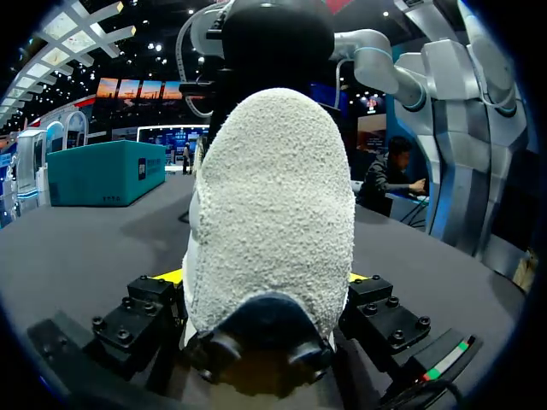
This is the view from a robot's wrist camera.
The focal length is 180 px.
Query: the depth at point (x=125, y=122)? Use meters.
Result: It's roughly 4.072 m from the lens.
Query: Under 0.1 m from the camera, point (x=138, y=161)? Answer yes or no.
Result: no
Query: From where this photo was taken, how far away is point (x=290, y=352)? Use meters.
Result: Close to 0.042 m.
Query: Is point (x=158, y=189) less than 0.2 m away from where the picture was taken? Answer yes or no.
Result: no
